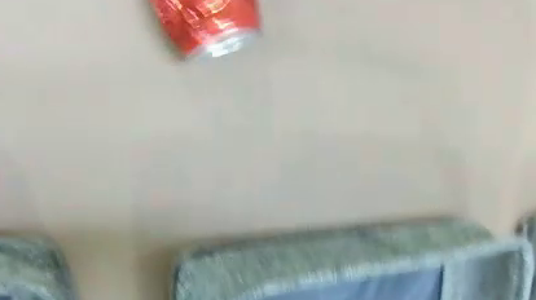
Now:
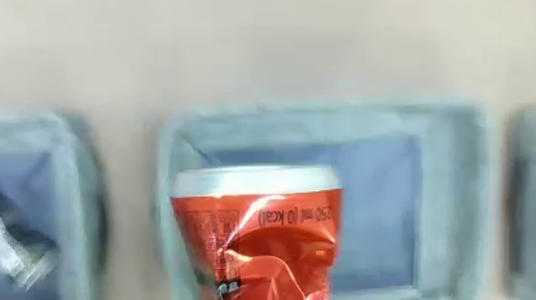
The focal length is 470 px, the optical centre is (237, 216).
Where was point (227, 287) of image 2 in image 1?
moved
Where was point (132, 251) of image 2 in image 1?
out of view
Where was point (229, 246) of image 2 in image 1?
moved
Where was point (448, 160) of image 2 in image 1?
[470, 284]
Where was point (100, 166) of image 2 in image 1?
out of view
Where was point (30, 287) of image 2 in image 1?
out of view
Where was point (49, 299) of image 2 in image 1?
out of view
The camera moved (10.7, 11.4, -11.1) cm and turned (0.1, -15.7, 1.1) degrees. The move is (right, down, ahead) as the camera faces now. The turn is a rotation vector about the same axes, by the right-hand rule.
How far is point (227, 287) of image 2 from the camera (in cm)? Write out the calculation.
Match in image 1: it moved, so can't triangulate
Estimated depth ≈ 12.3 cm
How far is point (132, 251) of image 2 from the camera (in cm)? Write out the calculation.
Match in image 1: out of view, so can't triangulate
Estimated depth ≈ 44.0 cm
